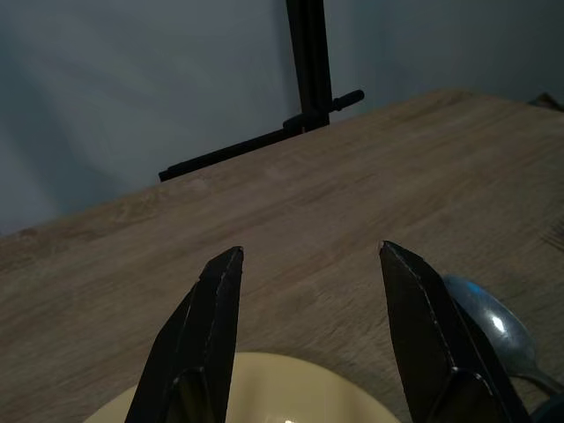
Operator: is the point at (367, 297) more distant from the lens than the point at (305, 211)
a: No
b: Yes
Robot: a
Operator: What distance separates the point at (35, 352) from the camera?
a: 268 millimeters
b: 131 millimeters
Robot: a
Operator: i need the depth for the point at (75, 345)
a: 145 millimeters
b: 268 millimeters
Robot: b
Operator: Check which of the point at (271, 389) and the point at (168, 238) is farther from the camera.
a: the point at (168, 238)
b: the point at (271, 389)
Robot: a
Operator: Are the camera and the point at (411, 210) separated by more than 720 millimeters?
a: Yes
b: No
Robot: b
